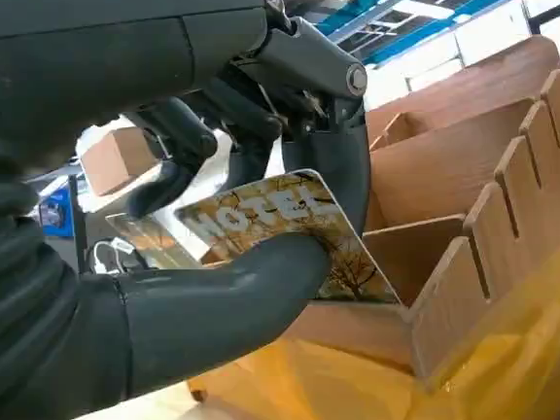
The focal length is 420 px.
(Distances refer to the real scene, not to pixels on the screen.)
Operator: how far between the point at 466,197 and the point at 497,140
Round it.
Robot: My estimate is 3 centimeters.
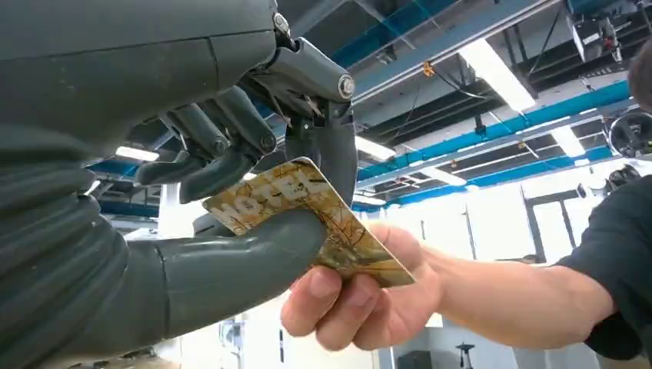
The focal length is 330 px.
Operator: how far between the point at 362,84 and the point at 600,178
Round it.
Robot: My estimate is 170 centimeters.
